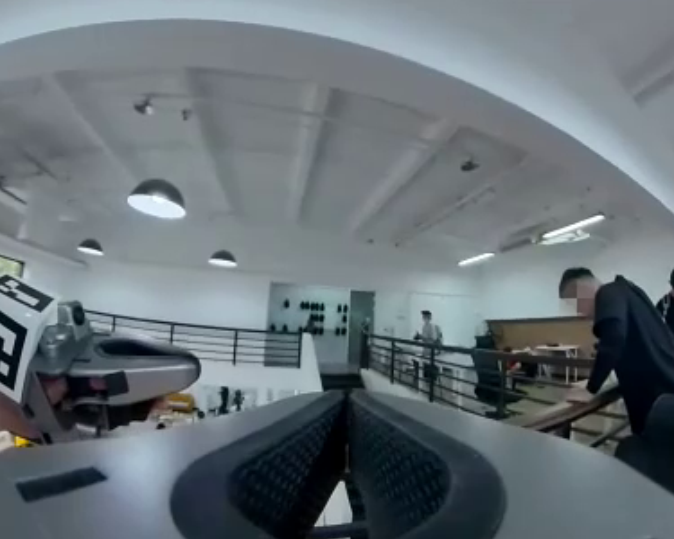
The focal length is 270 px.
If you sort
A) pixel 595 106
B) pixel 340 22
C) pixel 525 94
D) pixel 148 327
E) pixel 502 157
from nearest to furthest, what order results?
pixel 340 22, pixel 525 94, pixel 595 106, pixel 502 157, pixel 148 327

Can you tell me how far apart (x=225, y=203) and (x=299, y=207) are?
1.366 m

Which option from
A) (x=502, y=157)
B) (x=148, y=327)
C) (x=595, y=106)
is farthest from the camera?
(x=148, y=327)

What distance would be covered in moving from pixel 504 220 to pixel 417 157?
2.489 meters

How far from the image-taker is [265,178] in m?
4.159

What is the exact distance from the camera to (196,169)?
12.179 feet

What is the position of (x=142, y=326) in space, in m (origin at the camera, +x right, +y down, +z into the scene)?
(-3.799, 1.143, 4.764)

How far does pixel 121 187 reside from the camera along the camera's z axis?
414.2 centimetres

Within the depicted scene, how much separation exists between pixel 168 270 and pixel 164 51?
5.247 meters

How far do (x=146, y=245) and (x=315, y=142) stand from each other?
421.9 cm

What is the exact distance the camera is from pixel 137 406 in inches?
7.53

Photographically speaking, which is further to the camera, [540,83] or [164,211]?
[164,211]

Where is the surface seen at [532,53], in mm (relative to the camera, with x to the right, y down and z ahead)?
(1033, -1155, 977)

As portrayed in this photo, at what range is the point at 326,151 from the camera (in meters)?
3.446

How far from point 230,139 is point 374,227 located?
336.1 centimetres

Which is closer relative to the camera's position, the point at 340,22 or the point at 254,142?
the point at 340,22

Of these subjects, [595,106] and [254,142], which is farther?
[254,142]

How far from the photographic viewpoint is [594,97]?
43.05 inches

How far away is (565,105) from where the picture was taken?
94.9 cm

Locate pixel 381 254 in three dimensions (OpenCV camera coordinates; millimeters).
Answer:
(1041, -351, 6226)

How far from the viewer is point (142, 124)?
2.698 m

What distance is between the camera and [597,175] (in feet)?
3.619

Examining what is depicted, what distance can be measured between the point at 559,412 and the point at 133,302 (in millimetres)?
6332
